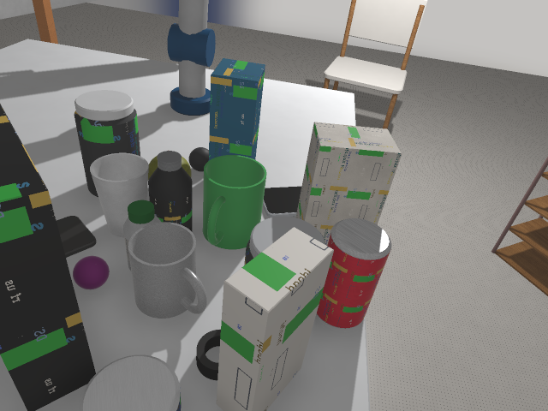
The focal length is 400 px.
Of the surface at <53, 61> and the bottle located at <171, 190>, the one with the larger depth is the surface at <53, 61>.
The range from the camera to the surface at <8, 400> is 37.3 centimeters.
The camera sees the can located at <353, 271> at a depth of 42.2 centimeters.
The can located at <353, 271> lies at a distance from the bottle located at <171, 190> of about 24.9 centimeters.
Of the jar located at <105, 128> and the mug located at <165, 280>, nearest the camera position is the mug.
Checking the surface at <122, 385> against the surface at <179, 203>, the one with less depth is the surface at <122, 385>.
Along the optical axis, the surface at <199, 73> is offset behind the surface at <88, 366> by 48.7 centimeters.
Measured point to point, the jar located at <105, 128> and the mug located at <165, 280> are 24.9 centimeters apart.
